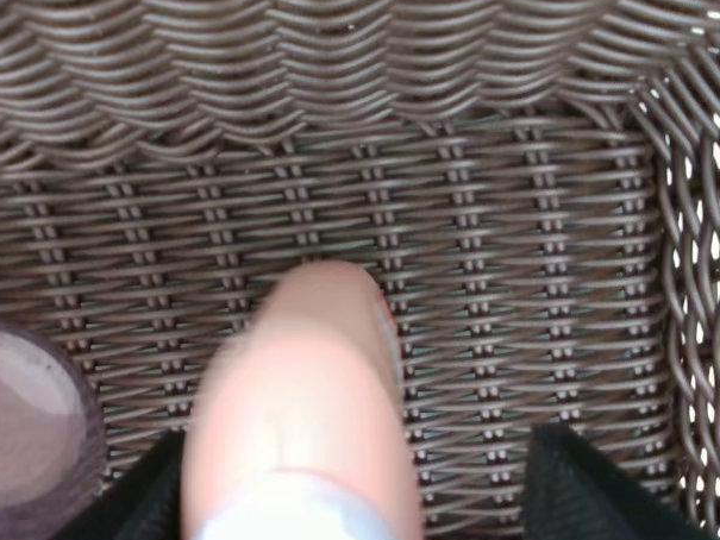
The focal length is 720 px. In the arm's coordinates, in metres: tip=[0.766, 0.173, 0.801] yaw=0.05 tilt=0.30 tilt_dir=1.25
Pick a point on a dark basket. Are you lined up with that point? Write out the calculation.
Dark basket: at (504, 148)
Going straight down, the gripper lands at: (330, 361)
Offset right in the image ≈ 0.045 m
Offset up in the image ≈ 0.055 m
Image right, in the arm's axes = (cos(yaw), sin(yaw)) = (cos(0.05), sin(0.05)) = (0.999, 0.050)
Image up, in the arm's axes = (-sin(yaw), cos(yaw)) = (-0.050, 0.999)
Move = offset right × image right + offset up × image up = 0.045 × (0.999, 0.050) + 0.055 × (-0.050, 0.999) = (0.042, 0.057) m
New position = tip + move = (0.766, 0.173) + (0.042, 0.057) = (0.808, 0.230) m
Distance to move = √(0.042² + 0.057²) = 0.071 m
Lined up (within 0.02 m)? 0.071 ≥ 0.02, so no
